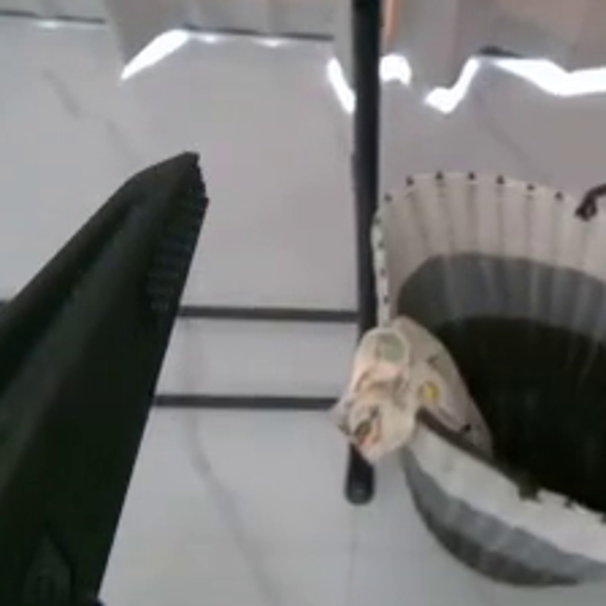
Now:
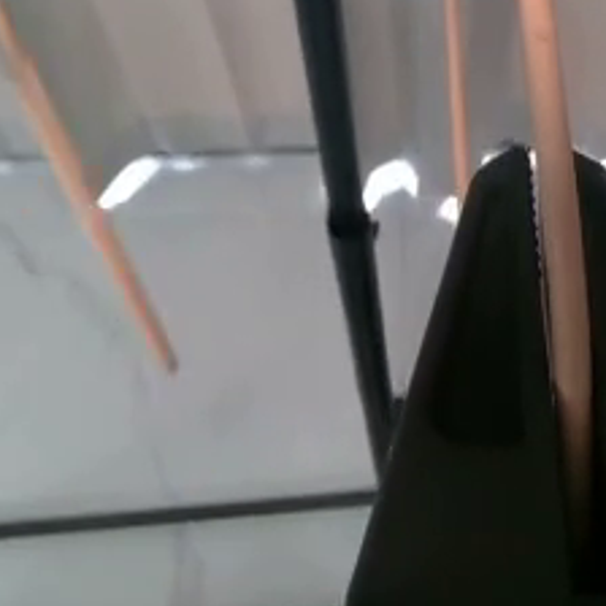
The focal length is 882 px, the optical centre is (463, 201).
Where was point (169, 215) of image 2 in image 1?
[193, 80]
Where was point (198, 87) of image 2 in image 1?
out of view
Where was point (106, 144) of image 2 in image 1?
[146, 12]
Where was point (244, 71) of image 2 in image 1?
out of view
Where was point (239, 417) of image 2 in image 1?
[242, 243]
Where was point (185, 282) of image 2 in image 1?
[204, 134]
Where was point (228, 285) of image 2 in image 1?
[241, 140]
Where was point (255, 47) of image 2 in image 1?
out of view
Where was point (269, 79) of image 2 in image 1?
out of view
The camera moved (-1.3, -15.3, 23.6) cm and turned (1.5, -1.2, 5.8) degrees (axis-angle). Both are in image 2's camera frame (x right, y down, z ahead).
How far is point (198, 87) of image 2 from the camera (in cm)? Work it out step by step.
Match in image 1: out of view, so can't triangulate
Depth ~ 131.2 cm
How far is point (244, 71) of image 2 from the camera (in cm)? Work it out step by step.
Match in image 1: out of view, so can't triangulate
Depth ~ 128.1 cm
